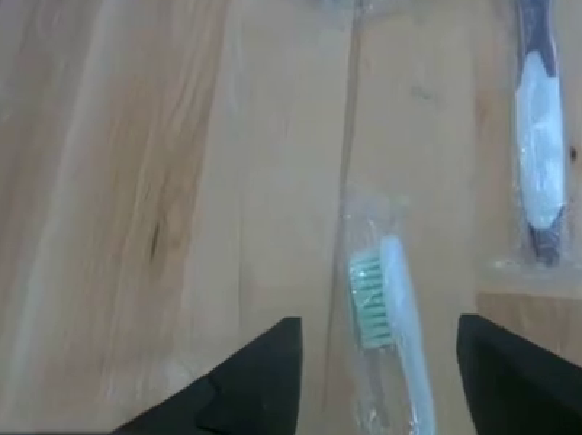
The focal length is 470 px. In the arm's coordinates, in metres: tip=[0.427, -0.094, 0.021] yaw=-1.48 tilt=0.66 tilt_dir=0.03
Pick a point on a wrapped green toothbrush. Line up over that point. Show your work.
Wrapped green toothbrush: at (386, 345)
Where the gripper would land: (373, 342)
Gap right in the image ≈ 0.004 m
Gap up in the image ≈ -0.001 m
Image right, in the arm's axes = (cos(yaw), sin(yaw)) = (cos(-1.48), sin(-1.48)) = (0.091, -0.996)
Image up, in the arm's axes = (-sin(yaw), cos(yaw)) = (0.996, 0.091)
Move = gap right × image right + gap up × image up = 0.004 × (0.091, -0.996) + (-0.001) × (0.996, 0.091) = (-0.001, -0.004) m
New position = tip + move = (0.427, -0.094) + (-0.001, -0.004) = (0.426, -0.098) m
Length of the move = √((-0.001)² + (-0.004)²) = 0.004 m
Already lined up (within 0.02 m)? 0.004 < 0.02, so yes
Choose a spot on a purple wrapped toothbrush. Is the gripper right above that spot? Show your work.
Purple wrapped toothbrush: at (536, 126)
Where the gripper would land: (373, 342)
Gap right in the image ≈ 0.053 m
Gap up in the image ≈ 0.066 m
Image right, in the arm's axes = (cos(yaw), sin(yaw)) = (cos(-1.48), sin(-1.48)) = (0.091, -0.996)
Image up, in the arm's axes = (-sin(yaw), cos(yaw)) = (0.996, 0.091)
Move = gap right × image right + gap up × image up = 0.053 × (0.091, -0.996) + 0.066 × (0.996, 0.091) = (0.071, -0.047) m
New position = tip + move = (0.427, -0.094) + (0.071, -0.047) = (0.498, -0.141) m
Length of the move = √(0.071² + (-0.047)²) = 0.085 m
Lined up (within 0.02 m)? 0.085 ≥ 0.02, so no
